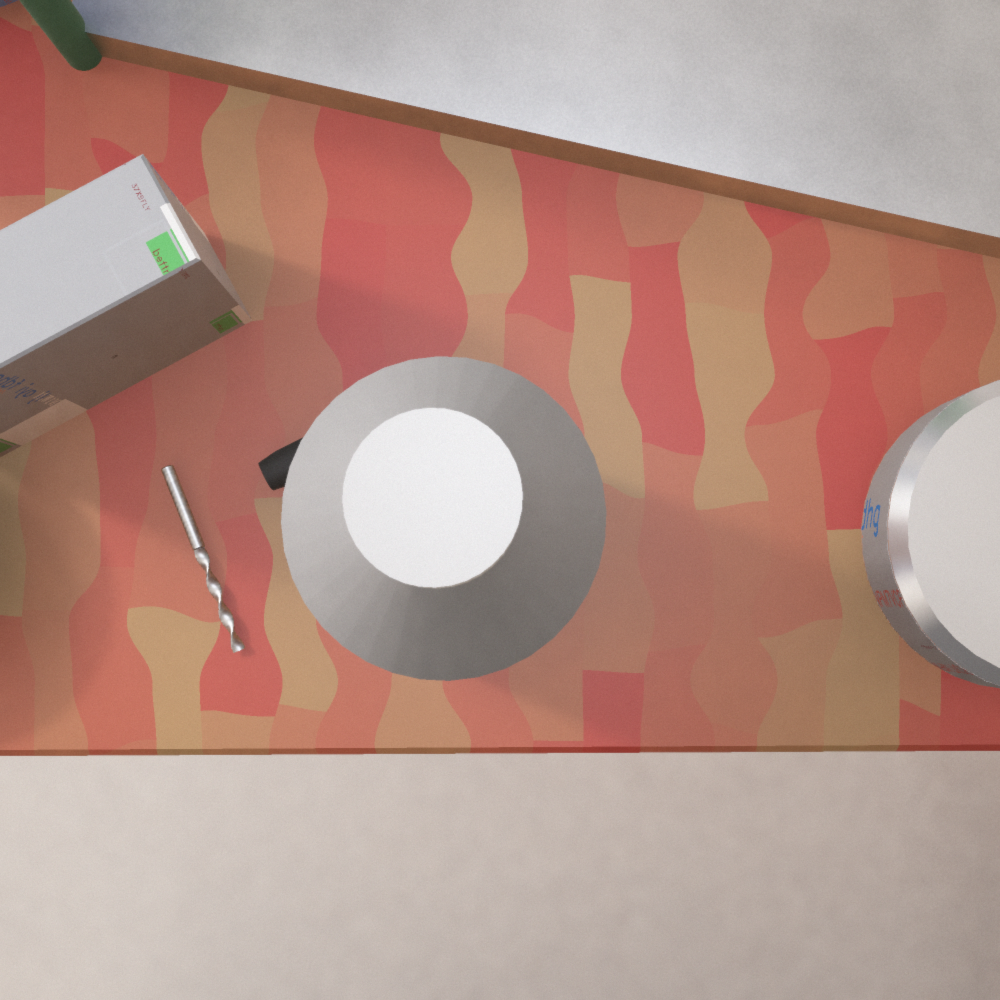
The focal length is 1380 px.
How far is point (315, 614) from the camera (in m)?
0.28
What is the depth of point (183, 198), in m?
0.40
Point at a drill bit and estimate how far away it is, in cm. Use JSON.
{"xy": [200, 552], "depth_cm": 39.2}
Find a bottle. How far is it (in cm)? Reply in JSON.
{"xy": [443, 518], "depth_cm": 23.0}
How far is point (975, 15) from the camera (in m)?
0.39
